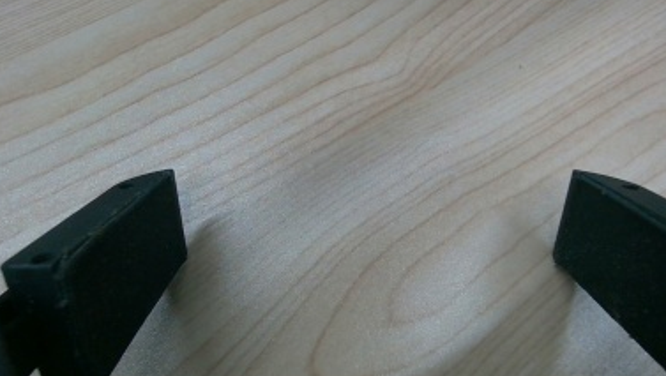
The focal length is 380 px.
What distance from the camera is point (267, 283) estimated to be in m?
0.093

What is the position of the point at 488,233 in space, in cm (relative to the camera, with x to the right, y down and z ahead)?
(3.9, 1.2, 9.7)

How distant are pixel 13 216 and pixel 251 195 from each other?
0.202ft

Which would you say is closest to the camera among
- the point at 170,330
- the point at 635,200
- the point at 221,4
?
the point at 635,200

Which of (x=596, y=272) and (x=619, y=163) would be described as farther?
(x=619, y=163)

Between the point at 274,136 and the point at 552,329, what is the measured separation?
84mm

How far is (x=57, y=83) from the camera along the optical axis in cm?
11.6

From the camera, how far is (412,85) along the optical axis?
0.115 m

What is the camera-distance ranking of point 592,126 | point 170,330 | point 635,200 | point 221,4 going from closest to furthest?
point 635,200
point 170,330
point 592,126
point 221,4

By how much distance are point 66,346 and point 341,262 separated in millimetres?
56

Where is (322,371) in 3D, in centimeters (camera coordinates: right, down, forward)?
(-0.2, 4.1, 8.5)

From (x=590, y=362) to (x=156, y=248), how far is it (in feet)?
0.316

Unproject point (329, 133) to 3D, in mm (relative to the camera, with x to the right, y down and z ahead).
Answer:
(-1, -16, 109)

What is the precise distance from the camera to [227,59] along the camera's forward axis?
0.120 metres

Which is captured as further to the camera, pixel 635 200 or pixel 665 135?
pixel 665 135

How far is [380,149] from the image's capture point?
10.6 cm

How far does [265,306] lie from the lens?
0.091 metres

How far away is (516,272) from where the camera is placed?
9.3 cm

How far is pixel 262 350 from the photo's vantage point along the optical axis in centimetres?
8.7

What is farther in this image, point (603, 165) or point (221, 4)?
point (221, 4)

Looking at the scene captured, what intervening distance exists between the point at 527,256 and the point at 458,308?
22 millimetres

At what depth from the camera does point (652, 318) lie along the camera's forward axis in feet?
0.210

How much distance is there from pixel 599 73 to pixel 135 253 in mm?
136
